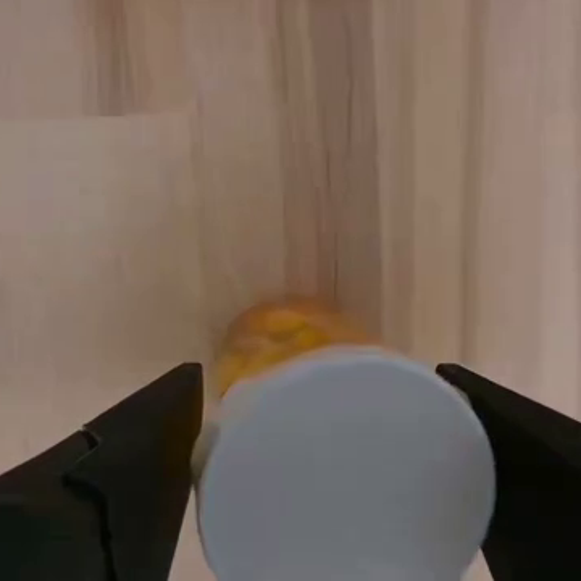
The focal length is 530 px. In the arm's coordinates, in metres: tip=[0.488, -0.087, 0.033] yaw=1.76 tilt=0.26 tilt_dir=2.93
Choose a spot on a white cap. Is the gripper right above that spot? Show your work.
White cap: pixel (339, 460)
Going straight down, the gripper lands at: (326, 383)
Gap right in the picture ≈ -0.004 m
Gap up in the picture ≈ -0.002 m
Picture right, in the arm's axes = (cos(yaw), sin(yaw)) = (cos(1.76), sin(1.76)) = (-0.188, 0.982)
Picture up, in the arm's axes = (-sin(yaw), cos(yaw)) = (-0.982, -0.188)
Move = gap right * picture right + gap up * picture up = -0.004 * (-0.188, 0.982) + (-0.002) * (-0.982, -0.188) = (0.003, -0.004) m
Goal = tip + move = (0.488, -0.087) + (0.003, -0.004) = (0.491, -0.091) m
Length of the move = sqrt(0.003^2 + (-0.004)^2) = 0.005 m
Lined up (within 0.02 m)? 0.005 < 0.02, so yes
